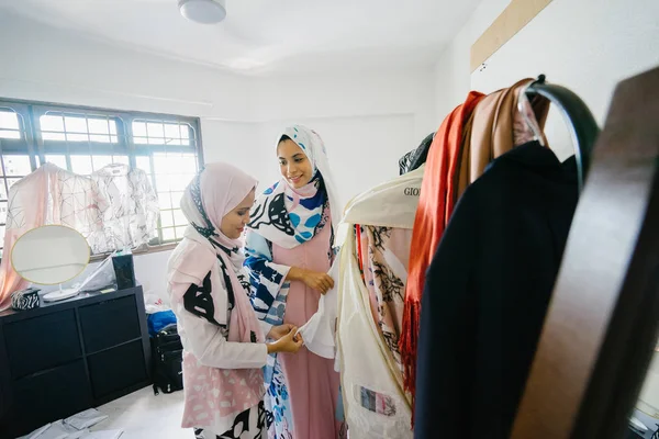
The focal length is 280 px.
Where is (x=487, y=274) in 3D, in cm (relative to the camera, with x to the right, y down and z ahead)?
(20, 7, 35)

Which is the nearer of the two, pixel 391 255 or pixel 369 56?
pixel 391 255

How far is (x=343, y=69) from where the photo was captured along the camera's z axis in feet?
10.0

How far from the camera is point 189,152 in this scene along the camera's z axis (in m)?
3.24

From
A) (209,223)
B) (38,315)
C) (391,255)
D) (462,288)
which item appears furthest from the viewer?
(38,315)

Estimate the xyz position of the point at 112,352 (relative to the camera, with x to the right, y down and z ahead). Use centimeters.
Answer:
(-158, 97, 203)

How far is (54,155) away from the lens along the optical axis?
2.41 meters

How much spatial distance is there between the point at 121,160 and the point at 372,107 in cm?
270

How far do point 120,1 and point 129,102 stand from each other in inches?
39.6

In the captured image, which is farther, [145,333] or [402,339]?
[145,333]

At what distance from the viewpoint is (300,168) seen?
1215 millimetres

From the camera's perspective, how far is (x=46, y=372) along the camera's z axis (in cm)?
179

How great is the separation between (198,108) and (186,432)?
114 inches

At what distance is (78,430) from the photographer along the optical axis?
5.70ft

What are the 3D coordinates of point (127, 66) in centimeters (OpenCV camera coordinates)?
(-183, -139, 254)

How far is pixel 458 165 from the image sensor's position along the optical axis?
1.45 ft

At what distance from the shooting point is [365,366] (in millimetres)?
650

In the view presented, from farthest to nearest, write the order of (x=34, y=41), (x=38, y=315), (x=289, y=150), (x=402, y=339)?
(x=34, y=41) > (x=38, y=315) > (x=289, y=150) > (x=402, y=339)

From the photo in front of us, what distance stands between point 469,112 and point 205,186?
0.79 meters

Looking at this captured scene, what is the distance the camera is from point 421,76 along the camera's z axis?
308 cm

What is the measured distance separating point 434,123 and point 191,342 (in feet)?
10.3

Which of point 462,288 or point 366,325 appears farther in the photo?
point 366,325

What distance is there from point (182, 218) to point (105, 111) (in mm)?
1248
